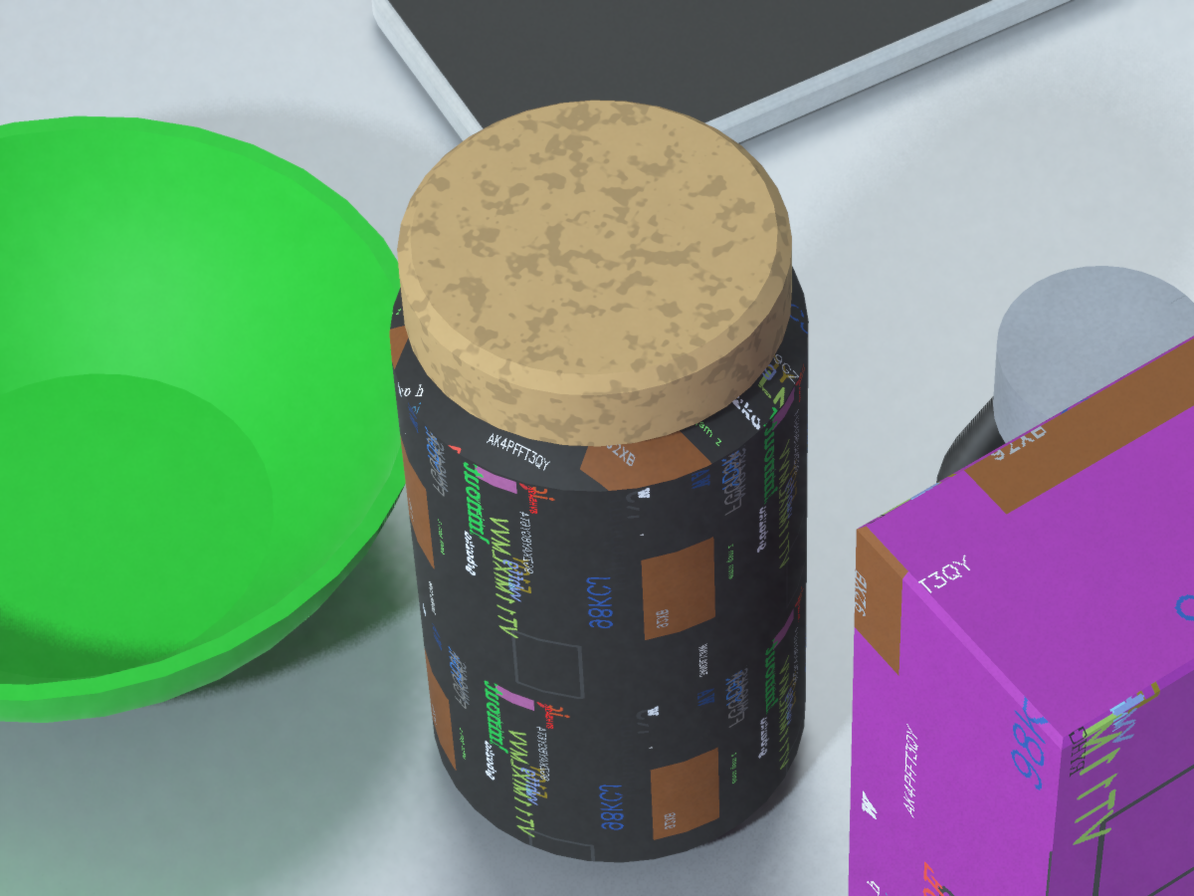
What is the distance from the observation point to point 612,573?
1.936 feet

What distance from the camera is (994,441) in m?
0.583

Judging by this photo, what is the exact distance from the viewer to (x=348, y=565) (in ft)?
2.127

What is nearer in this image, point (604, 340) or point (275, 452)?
point (604, 340)

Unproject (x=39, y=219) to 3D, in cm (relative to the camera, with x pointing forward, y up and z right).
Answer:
(71.4, 3.9, -9.6)

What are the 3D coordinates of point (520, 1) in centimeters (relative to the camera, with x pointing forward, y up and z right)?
(76.5, 8.2, -1.4)

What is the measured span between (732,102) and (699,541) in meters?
0.175

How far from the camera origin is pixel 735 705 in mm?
626

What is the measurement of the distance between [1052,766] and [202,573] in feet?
0.860

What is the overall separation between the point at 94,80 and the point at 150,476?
9.9cm

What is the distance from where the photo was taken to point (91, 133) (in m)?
0.707

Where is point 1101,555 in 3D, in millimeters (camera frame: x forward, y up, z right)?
(465, -12, 57)

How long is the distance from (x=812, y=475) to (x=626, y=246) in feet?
0.440

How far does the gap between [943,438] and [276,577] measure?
0.117m

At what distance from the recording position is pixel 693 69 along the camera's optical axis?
753mm

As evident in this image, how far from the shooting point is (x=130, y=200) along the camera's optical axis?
71.2cm

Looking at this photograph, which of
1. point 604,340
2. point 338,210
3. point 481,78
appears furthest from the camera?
point 481,78

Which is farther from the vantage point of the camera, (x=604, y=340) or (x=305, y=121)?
(x=305, y=121)

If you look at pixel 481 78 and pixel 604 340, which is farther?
pixel 481 78

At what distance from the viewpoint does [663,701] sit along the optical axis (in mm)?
616

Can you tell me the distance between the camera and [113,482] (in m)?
0.702

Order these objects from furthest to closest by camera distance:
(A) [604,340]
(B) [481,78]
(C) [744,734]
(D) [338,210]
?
(B) [481,78] → (D) [338,210] → (C) [744,734] → (A) [604,340]
